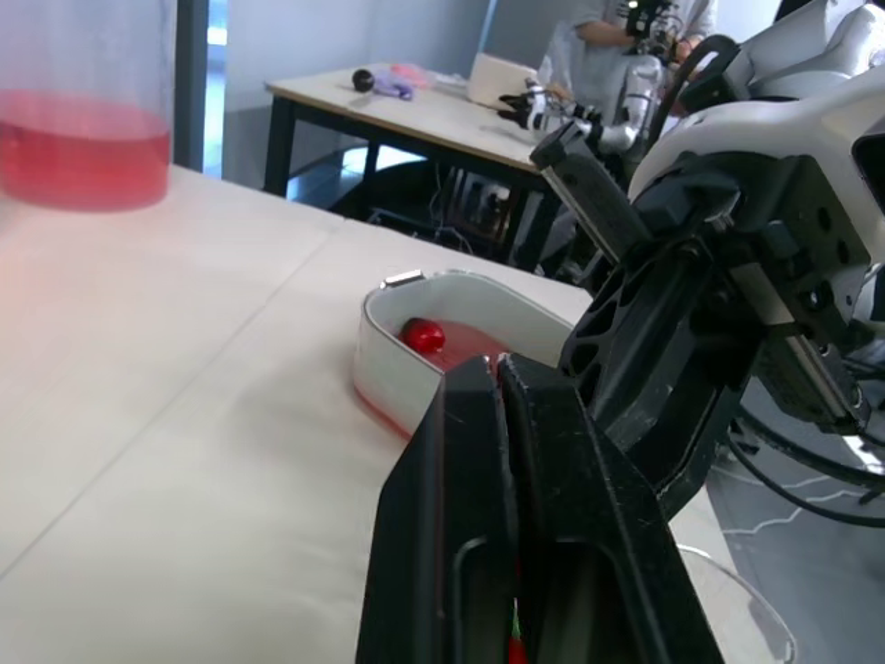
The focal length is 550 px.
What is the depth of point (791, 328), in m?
0.124
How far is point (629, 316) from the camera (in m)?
0.117
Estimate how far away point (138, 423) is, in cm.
32.6
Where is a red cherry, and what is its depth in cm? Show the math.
Position in the image: (422, 335)
Edge pixels: (401, 336), (444, 336)
Span in the image = 444 - 401 = 43 px
Actual span ≈ 3.3 cm
Distance from the camera = focal length * actual span / span in the image = 550 * 3.3 / 43 = 42.2 cm
